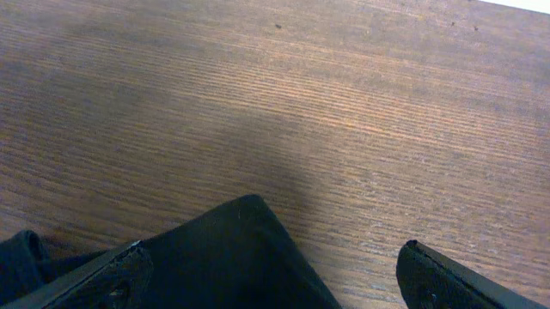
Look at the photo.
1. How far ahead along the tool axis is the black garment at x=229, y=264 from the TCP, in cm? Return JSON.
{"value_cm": 2.6}
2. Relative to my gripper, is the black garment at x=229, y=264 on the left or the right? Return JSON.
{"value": "left"}
